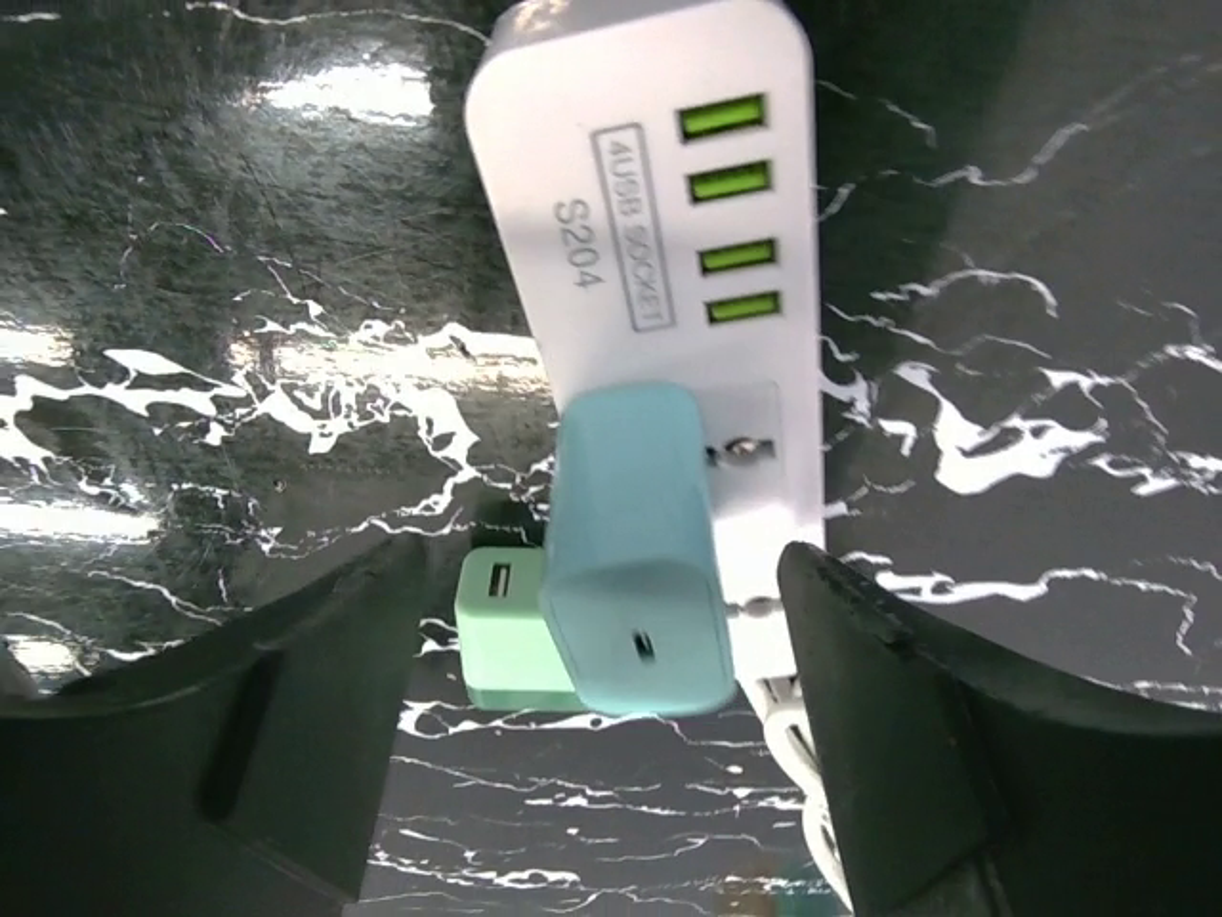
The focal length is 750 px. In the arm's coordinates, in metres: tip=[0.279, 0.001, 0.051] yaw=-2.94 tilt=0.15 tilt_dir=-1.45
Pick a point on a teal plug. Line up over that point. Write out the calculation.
Teal plug: pixel (634, 610)
Spot straight below the gripper: (604, 562)
Offset right in the image ≈ 0.004 m
Offset up in the image ≈ 0.021 m (as if seen from straight overhead; perspective puts the point's pixel below the landing spot)
Image right, in the arm's axes = (cos(yaw), sin(yaw)) = (cos(-2.94), sin(-2.94)) = (-0.980, -0.200)
Image up, in the arm's axes = (-sin(yaw), cos(yaw)) = (0.200, -0.980)
Move = offset right × image right + offset up × image up = 0.004 × (-0.980, -0.200) + 0.021 × (0.200, -0.980) = (0.000, -0.021) m
New position = tip + move = (0.279, 0.001) + (0.000, -0.021) = (0.279, -0.020) m
Length of the move = √(0.000² + (-0.021)²) = 0.021 m
Lined up to begin with (within 0.02 m)? 0.021 ≥ 0.02, so no
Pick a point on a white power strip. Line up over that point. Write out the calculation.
White power strip: pixel (642, 128)
Spot straight below the gripper: (604, 562)
Offset right in the image ≈ 0.005 m
Offset up in the image ≈ 0.079 m
Image right, in the arm's axes = (cos(yaw), sin(yaw)) = (cos(-2.94), sin(-2.94)) = (-0.980, -0.200)
Image up, in the arm's axes = (-sin(yaw), cos(yaw)) = (0.200, -0.980)
Move = offset right × image right + offset up × image up = 0.005 × (-0.980, -0.200) + 0.079 × (0.200, -0.980) = (0.011, -0.078) m
New position = tip + move = (0.279, 0.001) + (0.011, -0.078) = (0.290, -0.077) m
Length of the move = √(0.011² + (-0.078)²) = 0.079 m
Lined up to begin with (within 0.02 m)? 0.079 ≥ 0.02, so no
